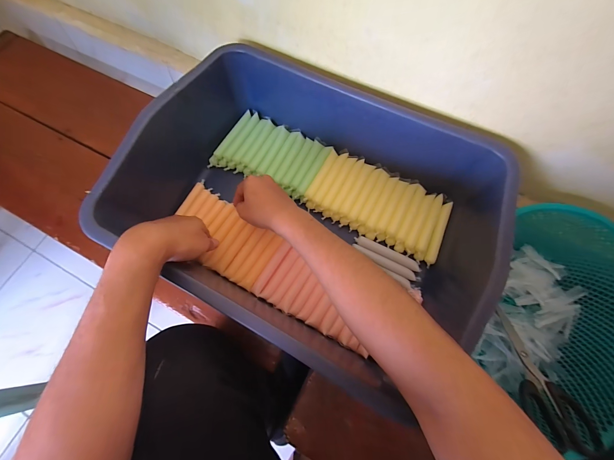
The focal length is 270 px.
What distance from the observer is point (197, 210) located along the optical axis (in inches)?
18.67

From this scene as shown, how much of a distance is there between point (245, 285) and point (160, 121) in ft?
0.902

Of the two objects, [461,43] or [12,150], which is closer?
[461,43]

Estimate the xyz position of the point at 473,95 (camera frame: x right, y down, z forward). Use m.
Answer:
(0.218, -0.176, 0.354)

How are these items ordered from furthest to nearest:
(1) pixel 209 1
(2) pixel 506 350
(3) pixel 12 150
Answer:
(3) pixel 12 150 > (1) pixel 209 1 > (2) pixel 506 350

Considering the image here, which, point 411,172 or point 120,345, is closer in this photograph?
point 120,345

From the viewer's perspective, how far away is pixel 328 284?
0.954 feet

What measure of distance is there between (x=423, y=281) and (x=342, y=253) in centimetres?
20.3

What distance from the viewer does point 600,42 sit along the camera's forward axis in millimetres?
259

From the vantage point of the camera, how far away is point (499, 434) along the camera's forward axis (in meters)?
0.181

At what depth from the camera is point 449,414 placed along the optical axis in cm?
20.2

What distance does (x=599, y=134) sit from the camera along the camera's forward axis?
0.342 metres

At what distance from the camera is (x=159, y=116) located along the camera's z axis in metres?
0.395

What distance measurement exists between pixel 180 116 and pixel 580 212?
1.971 ft

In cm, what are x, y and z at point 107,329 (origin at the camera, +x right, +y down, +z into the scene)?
(-17.6, 8.7, 23.8)

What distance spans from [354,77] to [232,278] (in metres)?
0.358

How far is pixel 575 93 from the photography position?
30.3 cm

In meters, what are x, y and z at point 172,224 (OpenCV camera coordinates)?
(-0.150, -0.006, 0.302)

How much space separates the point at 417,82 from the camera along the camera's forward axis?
1.233 feet

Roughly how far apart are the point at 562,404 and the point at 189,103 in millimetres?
651

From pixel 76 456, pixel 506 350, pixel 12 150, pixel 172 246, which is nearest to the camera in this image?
pixel 76 456

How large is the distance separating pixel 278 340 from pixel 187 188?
1.091 feet

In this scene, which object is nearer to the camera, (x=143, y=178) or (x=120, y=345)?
(x=120, y=345)
